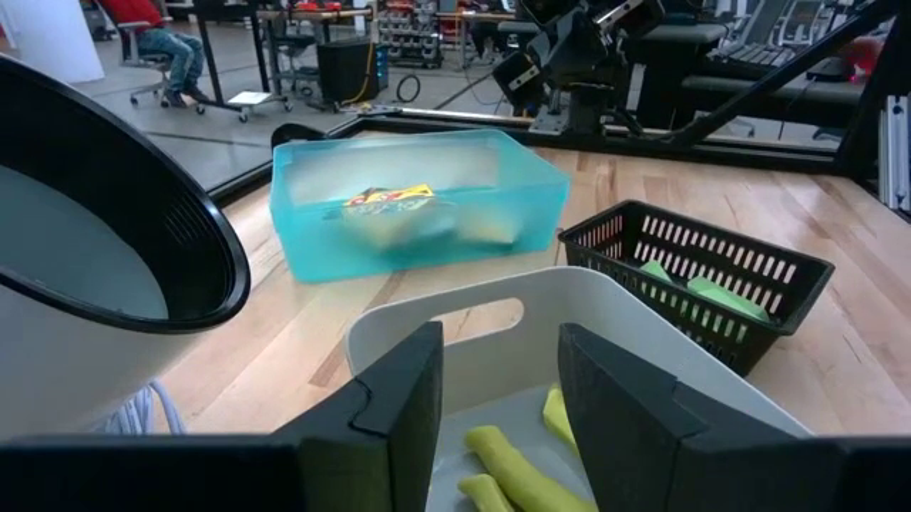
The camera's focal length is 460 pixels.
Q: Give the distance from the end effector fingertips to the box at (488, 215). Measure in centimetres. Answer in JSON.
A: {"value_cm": 33.3}
